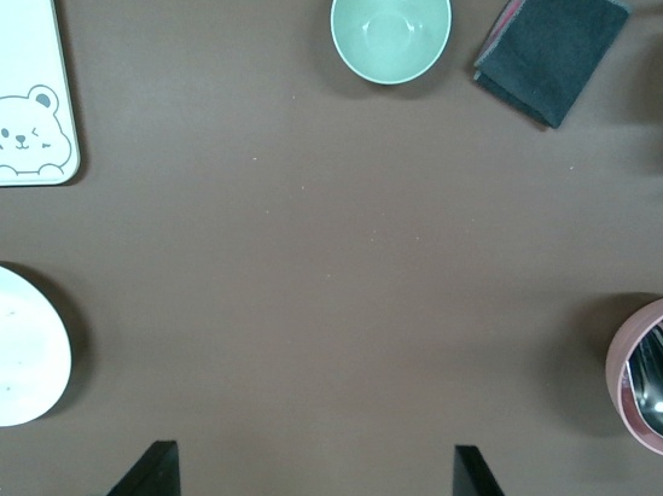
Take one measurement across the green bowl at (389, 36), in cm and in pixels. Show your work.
Actual size: about 11.9 cm
Edges: (333, 39), (447, 39)
Apparent size = 447 - 333 = 114 px
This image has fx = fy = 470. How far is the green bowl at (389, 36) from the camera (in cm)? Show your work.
Depth = focal length * actual size / apparent size = 470 * 11.9 / 114 = 49.1 cm
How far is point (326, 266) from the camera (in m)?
0.584
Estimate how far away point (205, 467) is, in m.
0.659
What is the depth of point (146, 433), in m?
0.648
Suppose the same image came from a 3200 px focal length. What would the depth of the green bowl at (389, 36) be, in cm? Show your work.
Depth = focal length * actual size / apparent size = 3200 * 11.9 / 114 = 334.0 cm
